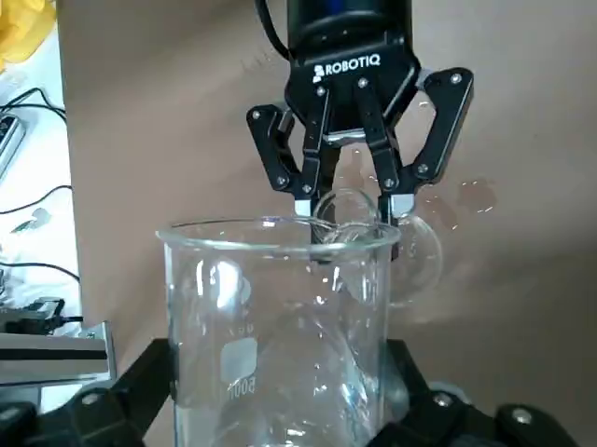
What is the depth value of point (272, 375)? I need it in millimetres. 141 millimetres
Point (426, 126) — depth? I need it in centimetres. 38.4 centimetres
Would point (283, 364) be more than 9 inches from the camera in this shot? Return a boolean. false
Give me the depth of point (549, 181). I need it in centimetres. 32.7 centimetres
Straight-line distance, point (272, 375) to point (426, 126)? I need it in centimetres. 32.9 centimetres
